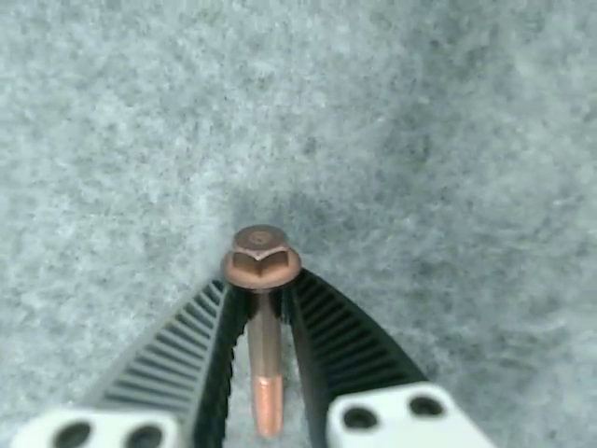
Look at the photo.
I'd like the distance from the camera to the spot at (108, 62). Somewhere near 4.9 in.
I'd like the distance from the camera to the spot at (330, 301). Somewhere near 4.2 in.
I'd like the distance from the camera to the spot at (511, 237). Somewhere near 5.5 in.
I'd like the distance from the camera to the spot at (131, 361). Somewhere near 3.4 in.
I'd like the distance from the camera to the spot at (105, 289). Somewhere near 5.3 in.
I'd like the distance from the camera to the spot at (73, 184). Somewhere near 5.1 in.
